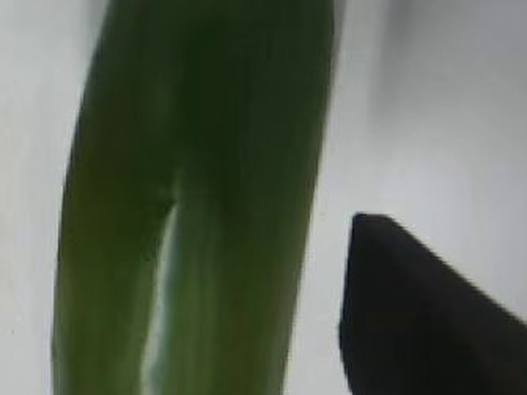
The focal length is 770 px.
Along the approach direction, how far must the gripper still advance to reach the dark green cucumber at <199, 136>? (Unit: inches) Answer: 0.4
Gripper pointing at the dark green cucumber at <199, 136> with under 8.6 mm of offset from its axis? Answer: no
